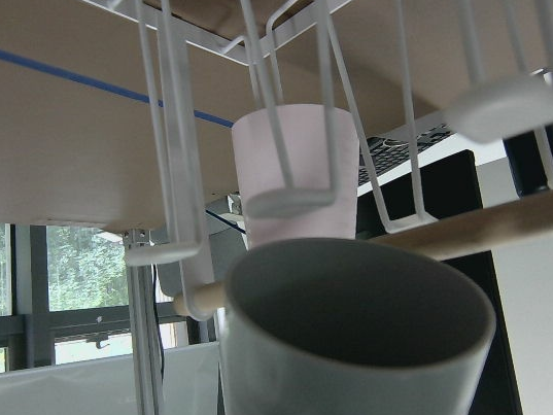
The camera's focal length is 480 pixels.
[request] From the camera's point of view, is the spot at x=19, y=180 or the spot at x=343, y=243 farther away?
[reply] Measured from the camera, the farther of the spot at x=343, y=243 and the spot at x=19, y=180 is the spot at x=19, y=180.
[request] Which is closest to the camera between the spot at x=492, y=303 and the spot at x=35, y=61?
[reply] Of the spot at x=492, y=303 and the spot at x=35, y=61, the camera is closer to the spot at x=35, y=61.
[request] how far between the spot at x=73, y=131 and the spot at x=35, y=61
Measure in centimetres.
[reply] The straight-line distance between the spot at x=73, y=131 and the spot at x=35, y=61 is 11 cm.
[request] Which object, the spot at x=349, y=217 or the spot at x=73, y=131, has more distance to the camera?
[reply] In terms of distance to the camera, between the spot at x=349, y=217 and the spot at x=73, y=131 the larger belongs to the spot at x=73, y=131.
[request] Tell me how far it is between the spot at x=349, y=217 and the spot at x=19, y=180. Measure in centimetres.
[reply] The real-world distance between the spot at x=349, y=217 and the spot at x=19, y=180 is approximately 41 cm.
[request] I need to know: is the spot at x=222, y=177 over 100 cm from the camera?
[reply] No
